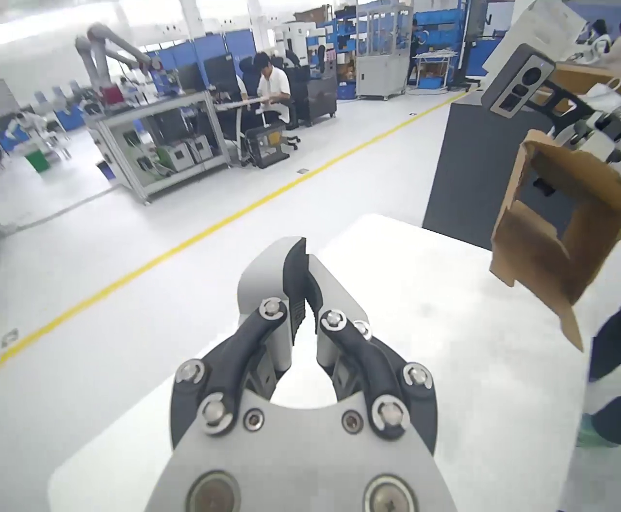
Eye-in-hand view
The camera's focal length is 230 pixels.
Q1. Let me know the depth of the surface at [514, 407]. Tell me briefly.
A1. About 34 cm from the camera.

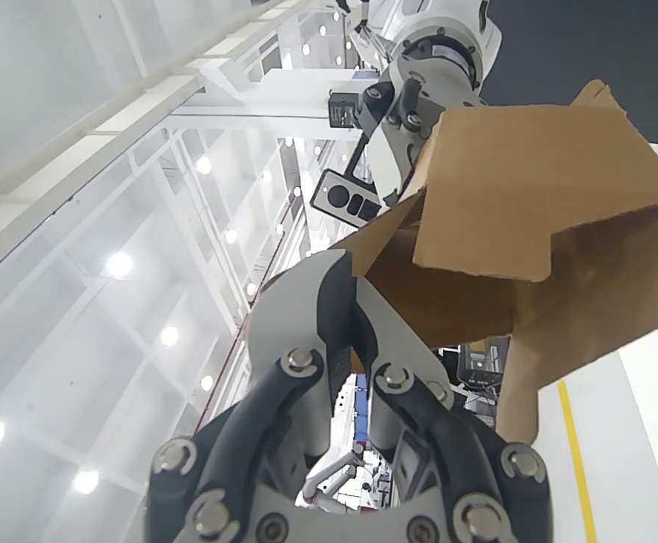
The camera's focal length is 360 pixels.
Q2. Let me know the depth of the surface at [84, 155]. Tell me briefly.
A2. About 520 cm from the camera.

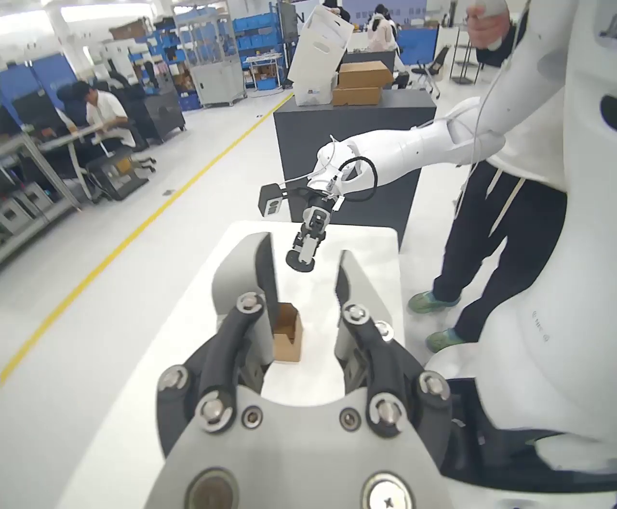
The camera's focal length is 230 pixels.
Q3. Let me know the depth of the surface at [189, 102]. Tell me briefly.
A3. About 545 cm from the camera.

